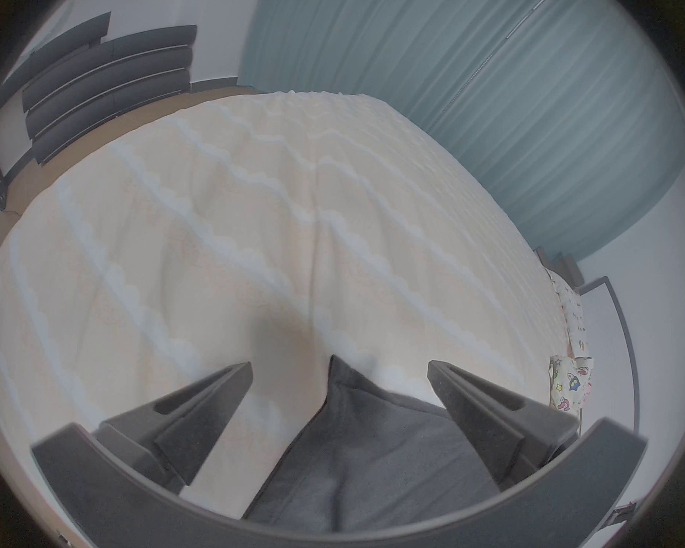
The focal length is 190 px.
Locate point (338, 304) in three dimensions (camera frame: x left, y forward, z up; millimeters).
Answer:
(3, 154, -25)

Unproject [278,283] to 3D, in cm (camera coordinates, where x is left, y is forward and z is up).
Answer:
(4.9, 14.2, -0.7)

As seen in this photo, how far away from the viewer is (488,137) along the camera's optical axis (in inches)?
34.12

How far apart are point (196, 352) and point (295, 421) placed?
0.251ft

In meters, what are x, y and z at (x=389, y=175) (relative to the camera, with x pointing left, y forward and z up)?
(-0.082, 0.309, 0.172)

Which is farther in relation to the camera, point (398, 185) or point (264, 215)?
point (398, 185)

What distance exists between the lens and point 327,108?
1.195ft

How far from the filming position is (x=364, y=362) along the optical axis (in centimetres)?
14.2

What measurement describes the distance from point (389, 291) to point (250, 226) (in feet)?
0.47

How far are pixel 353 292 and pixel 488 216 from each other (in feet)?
2.22

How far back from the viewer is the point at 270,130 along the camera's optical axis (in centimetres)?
22.8

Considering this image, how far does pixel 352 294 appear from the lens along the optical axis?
16.5cm

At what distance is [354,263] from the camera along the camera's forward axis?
182 mm

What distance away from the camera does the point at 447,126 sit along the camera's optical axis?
3.086ft

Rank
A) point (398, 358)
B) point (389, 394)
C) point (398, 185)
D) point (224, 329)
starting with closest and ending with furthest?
point (224, 329) < point (389, 394) < point (398, 358) < point (398, 185)

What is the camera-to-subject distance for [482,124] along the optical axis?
0.83 meters

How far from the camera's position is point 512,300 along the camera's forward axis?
0.35m

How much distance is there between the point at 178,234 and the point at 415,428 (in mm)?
250

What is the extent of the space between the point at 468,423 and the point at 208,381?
4.14 inches

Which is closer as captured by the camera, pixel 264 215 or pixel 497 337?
pixel 264 215

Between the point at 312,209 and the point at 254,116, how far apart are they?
0.683 ft

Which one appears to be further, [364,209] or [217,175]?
[364,209]

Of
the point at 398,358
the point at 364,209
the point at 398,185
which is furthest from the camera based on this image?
the point at 398,185
